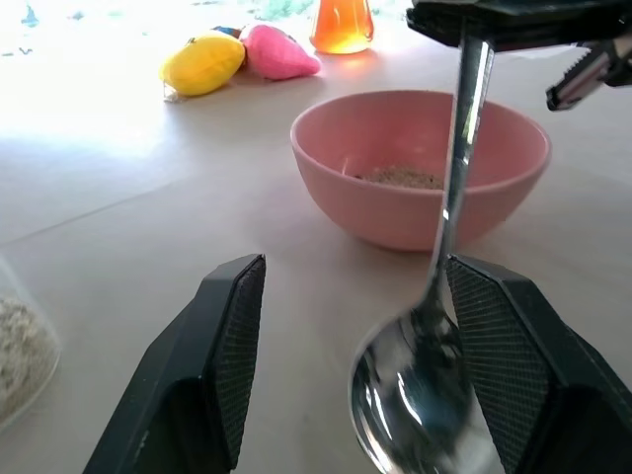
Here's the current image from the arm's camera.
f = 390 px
Q1. Is the surface at 102,227 or is the surface at 184,176 the farther one from the camera? Tell me briefly.
A1. The more distant is the surface at 184,176.

Q2. how far away is the surface at 563,38 from the camera in this shot
Use meters. Tell me briefly.
A2. 0.139 m or so.

Q3. Depth reading at the surface at 87,193, in meters? Tell me briefly.
A3. Depth: 0.290 m.

Q4. Depth to the surface at 269,35, please. Use meters. Tell me briefly.
A4. 0.456 m.

Q5. Say the depth of the surface at 153,149. Use meters. Tell me briefly.
A5. It's about 0.347 m away.

